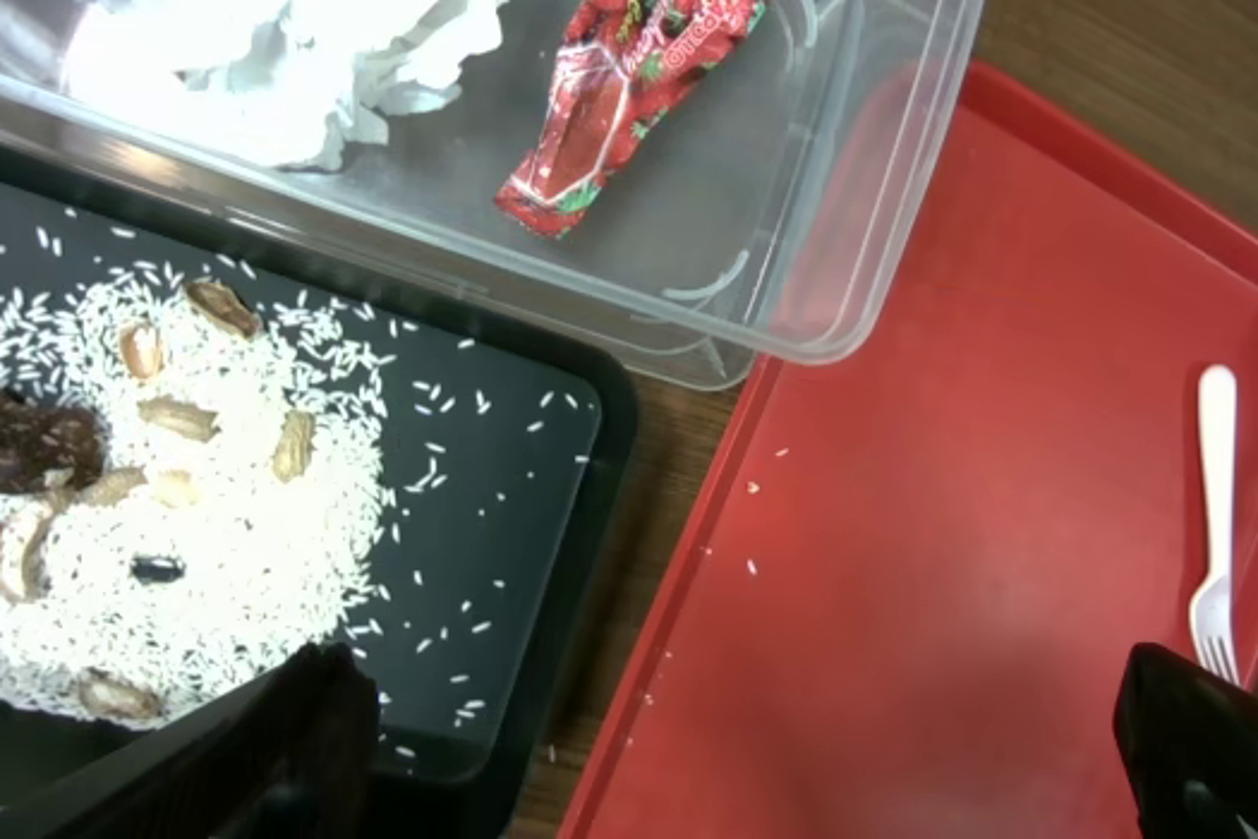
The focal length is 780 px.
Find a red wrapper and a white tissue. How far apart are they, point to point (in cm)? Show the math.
Red wrapper: at (657, 27), depth: about 29.0 cm
White tissue: at (257, 68), depth: about 25.2 cm
Gap in the image plane: about 13.0 cm
Depth gap = 29.0 - 25.2 = 3.8 cm
Total distance = sqrt(gap in the image plane^2 + depth gap^2) = sqrt(13.0^2 + 3.8^2) = 13.5 cm
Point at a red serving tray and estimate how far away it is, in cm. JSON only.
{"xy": [940, 552], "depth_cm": 34.7}
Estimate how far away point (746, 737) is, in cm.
32.5
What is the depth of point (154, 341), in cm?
26.2
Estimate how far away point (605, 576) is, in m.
0.308
